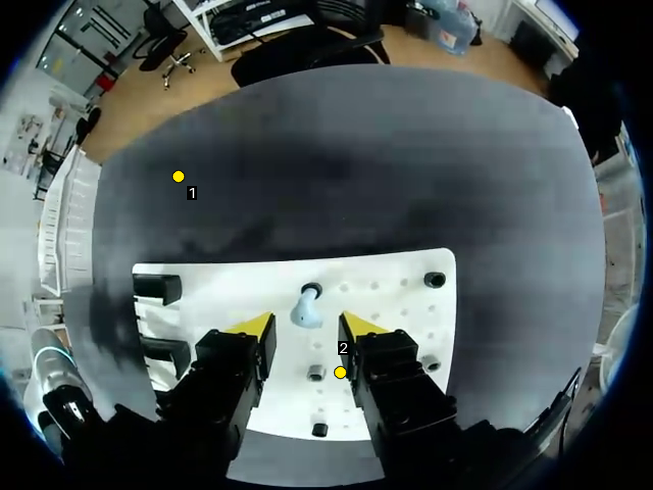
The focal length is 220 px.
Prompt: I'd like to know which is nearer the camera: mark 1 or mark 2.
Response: Mark 2.

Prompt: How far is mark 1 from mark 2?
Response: 229 mm.

